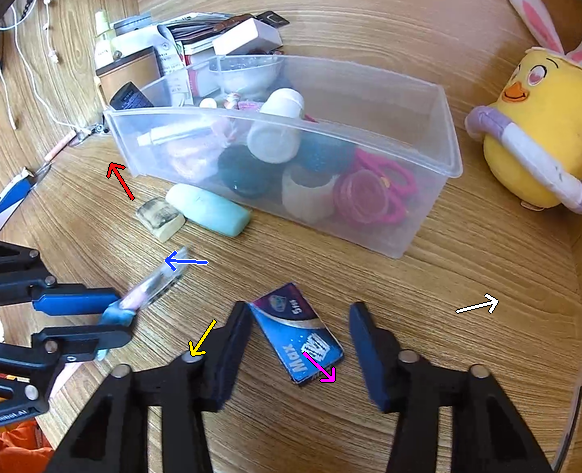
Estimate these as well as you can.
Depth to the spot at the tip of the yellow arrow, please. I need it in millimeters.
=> 73
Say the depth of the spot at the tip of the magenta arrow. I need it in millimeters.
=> 103
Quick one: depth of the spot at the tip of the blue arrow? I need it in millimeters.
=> 143
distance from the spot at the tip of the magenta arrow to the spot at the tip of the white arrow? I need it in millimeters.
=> 120
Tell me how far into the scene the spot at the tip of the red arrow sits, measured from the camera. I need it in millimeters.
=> 238
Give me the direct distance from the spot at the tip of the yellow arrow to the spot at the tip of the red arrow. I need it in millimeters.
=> 279
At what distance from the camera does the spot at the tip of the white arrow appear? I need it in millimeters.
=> 120
